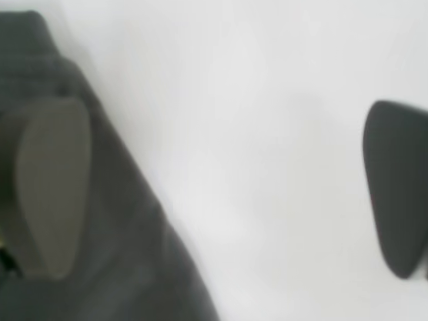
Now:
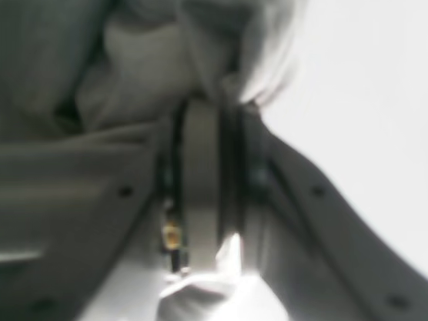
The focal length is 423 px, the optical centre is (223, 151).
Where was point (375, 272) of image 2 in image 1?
on the gripper
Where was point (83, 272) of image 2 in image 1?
on the gripper
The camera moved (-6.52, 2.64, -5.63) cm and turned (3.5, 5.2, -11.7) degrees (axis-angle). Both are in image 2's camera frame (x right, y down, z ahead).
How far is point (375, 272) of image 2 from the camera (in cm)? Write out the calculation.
Match in image 1: it moves with the camera, so can't triangulate
Estimated depth ≈ 6.3 cm
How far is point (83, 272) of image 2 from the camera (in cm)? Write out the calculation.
Match in image 1: it moves with the camera, so can't triangulate
Estimated depth ≈ 6.5 cm
